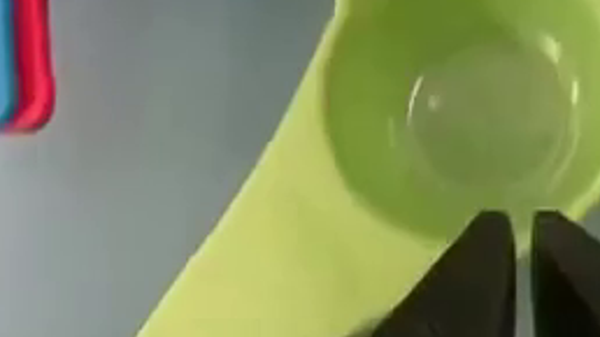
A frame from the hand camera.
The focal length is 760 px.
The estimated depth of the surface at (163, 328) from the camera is 167 mm.
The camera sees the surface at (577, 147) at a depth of 159 mm.
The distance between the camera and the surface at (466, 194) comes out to 170 mm.
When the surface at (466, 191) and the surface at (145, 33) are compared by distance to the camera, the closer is the surface at (466, 191).
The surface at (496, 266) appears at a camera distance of 84 mm.
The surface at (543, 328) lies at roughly 89 mm from the camera.
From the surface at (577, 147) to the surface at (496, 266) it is 86 mm.
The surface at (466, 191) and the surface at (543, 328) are 83 mm apart.
